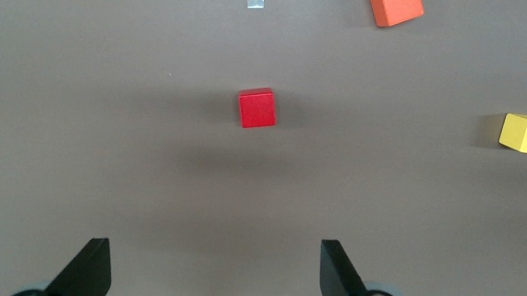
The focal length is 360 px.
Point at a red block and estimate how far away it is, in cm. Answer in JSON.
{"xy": [256, 107], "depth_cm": 51.7}
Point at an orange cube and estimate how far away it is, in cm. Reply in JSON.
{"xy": [397, 4], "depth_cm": 47.5}
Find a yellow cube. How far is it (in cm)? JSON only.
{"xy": [516, 134], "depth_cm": 53.3}
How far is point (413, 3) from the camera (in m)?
0.475
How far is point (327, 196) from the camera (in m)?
0.593
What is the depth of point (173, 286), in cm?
64.2
